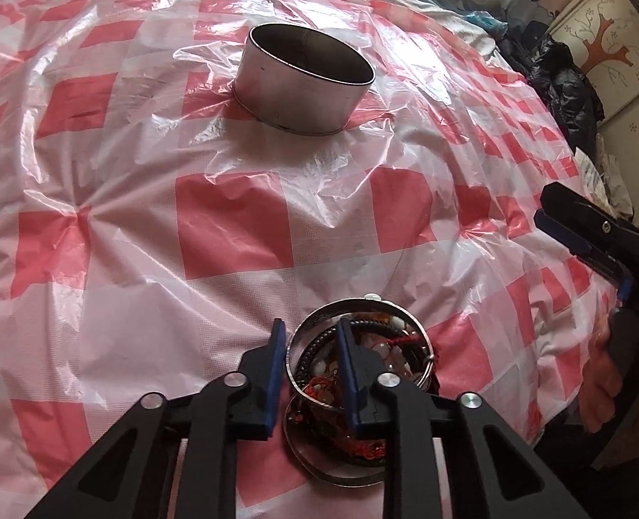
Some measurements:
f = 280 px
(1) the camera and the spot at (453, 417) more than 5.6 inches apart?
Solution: no
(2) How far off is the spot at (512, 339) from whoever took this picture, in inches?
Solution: about 6.5 inches
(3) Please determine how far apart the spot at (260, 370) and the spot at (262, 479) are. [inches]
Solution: about 2.2 inches
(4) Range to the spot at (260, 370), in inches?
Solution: about 3.3 inches
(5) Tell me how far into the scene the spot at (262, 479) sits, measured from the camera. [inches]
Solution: about 3.4 inches
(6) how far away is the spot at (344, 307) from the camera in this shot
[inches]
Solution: about 5.1 inches
